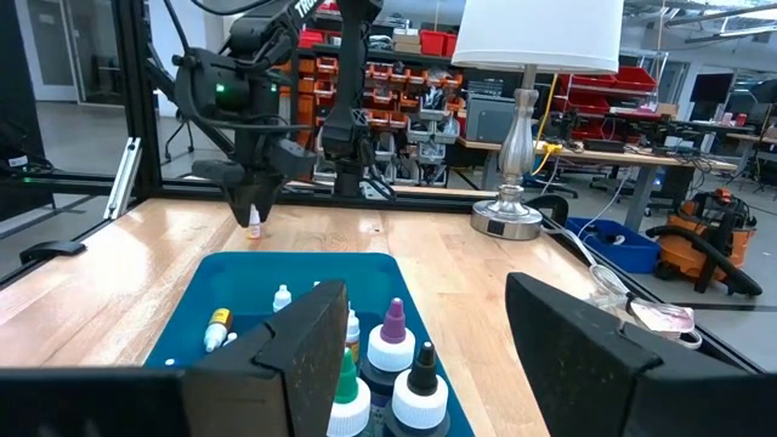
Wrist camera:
Input: Estimate how far the small bottle near 220,323 sits to the left or right of the gripper tips.
A) 16.4 cm to the right B) 16.4 cm to the left
Output: B)
Input: In its own camera frame, must the tool tip rise or drop to point straight at the small bottle near 220,323?
A) down B) up
Output: A)
Input: Can you tell how far the white cap near 419,410 is from the camera?
A) 39.1 cm B) 18.8 cm
Output: B)
Input: camera to the small bottle near 220,323 distance pls
A) 35.7 cm B) 16.8 cm
Output: A)
Input: Looking at the wrist feed, should the fingers be moved up or down to point at the white cap near 419,410?
A) up B) down
Output: B)
